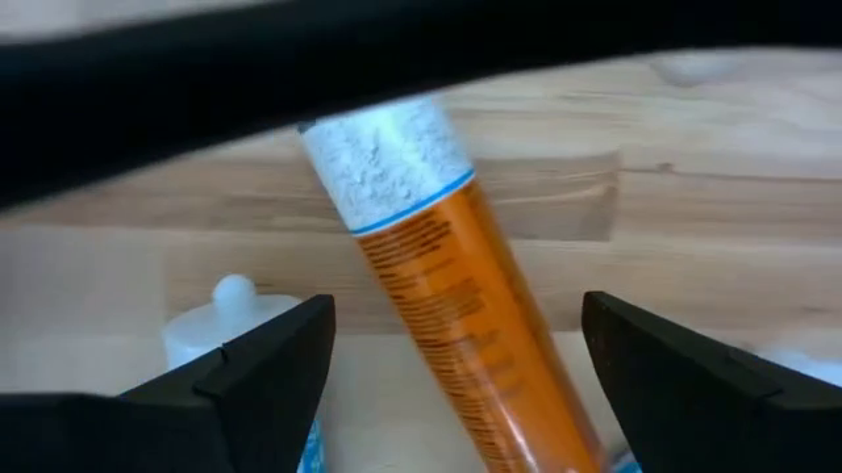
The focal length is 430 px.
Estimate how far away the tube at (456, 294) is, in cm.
14.9
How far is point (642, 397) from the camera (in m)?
0.082
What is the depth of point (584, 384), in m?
0.215
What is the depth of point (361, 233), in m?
0.142
